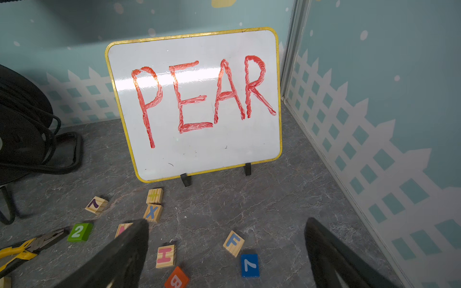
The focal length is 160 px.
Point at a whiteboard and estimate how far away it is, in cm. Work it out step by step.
Pixel: (199, 155)
Opposite edges: (120, 113), (280, 97)
Apparent span = √((280 - 120)² + (113 - 97)²) = 161 px
Physical span ≈ 35.3 cm
Depth = focal length · physical span / apparent span = 160 · 35.3 / 161 = 35.1 cm
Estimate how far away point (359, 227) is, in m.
0.320
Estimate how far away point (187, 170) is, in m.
0.387
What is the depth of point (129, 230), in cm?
8.1
